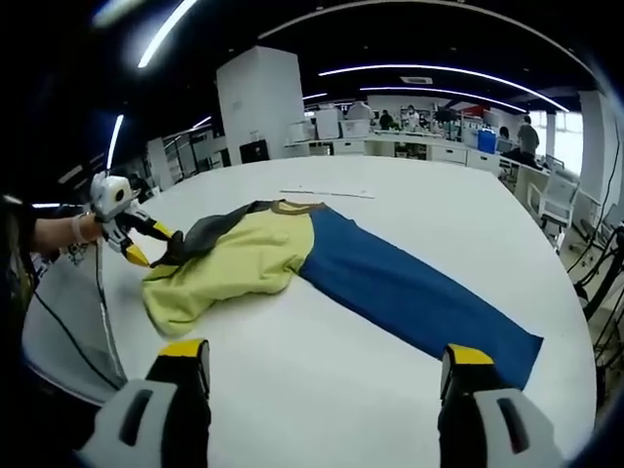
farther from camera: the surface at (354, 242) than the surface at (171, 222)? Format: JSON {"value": false}
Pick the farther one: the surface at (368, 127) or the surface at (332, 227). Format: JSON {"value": "surface at (368, 127)"}
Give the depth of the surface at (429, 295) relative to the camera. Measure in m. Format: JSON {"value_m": 0.202}
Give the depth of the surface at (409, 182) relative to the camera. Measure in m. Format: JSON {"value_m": 0.553}
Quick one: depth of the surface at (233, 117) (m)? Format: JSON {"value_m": 2.553}
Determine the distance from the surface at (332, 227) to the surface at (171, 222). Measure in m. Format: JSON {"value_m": 0.555}
